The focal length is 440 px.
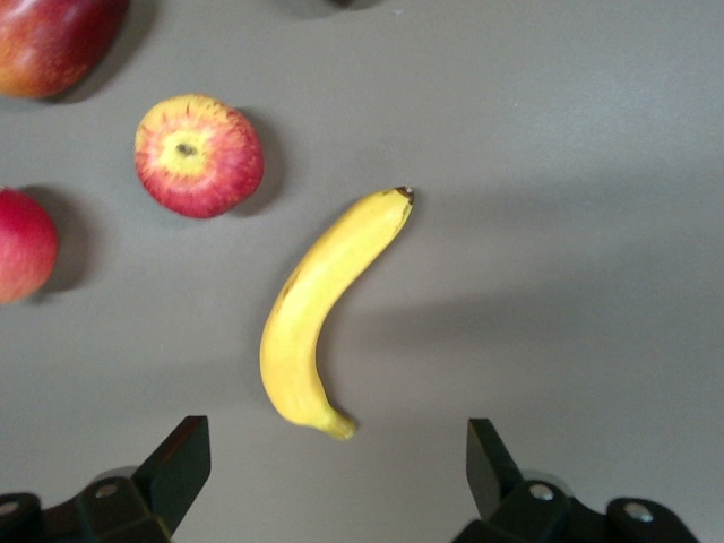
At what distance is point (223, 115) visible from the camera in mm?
251

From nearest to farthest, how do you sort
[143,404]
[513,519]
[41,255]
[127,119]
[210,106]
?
1. [513,519]
2. [210,106]
3. [41,255]
4. [127,119]
5. [143,404]

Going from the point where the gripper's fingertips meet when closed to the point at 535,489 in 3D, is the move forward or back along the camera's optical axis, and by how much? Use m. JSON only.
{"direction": "back", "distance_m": 0.059}

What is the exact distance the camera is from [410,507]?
1.179 feet

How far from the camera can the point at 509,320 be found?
33.0 centimetres

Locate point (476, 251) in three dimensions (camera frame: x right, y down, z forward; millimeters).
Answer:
(81, -18, 321)

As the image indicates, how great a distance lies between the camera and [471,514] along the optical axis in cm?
36.0

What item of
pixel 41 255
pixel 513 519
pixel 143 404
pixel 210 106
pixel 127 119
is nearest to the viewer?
pixel 513 519

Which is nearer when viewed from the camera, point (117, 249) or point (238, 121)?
point (238, 121)

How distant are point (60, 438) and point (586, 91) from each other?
0.479 m

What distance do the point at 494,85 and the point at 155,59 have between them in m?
0.235

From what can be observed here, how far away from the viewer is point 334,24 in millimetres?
295

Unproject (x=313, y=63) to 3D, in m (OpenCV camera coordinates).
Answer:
(-0.035, -0.146, 0.299)

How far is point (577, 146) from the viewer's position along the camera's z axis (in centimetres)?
30.7

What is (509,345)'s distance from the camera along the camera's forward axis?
333 millimetres

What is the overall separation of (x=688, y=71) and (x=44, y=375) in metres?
0.523

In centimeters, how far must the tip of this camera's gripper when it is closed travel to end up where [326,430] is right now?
17.6

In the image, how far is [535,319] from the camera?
1.081 feet

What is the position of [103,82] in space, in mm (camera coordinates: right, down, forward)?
(-183, -135, 303)

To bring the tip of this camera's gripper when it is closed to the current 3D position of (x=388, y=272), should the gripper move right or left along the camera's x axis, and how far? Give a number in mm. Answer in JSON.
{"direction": "right", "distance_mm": 27}

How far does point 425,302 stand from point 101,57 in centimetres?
28.6

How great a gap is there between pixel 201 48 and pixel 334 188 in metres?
0.131

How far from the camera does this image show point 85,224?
320mm

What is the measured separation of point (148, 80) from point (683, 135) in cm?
37.6

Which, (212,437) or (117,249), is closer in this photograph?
(117,249)

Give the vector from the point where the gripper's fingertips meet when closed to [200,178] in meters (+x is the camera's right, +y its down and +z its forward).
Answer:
(-0.085, -0.119, 0.089)

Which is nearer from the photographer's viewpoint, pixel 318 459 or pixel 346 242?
pixel 346 242
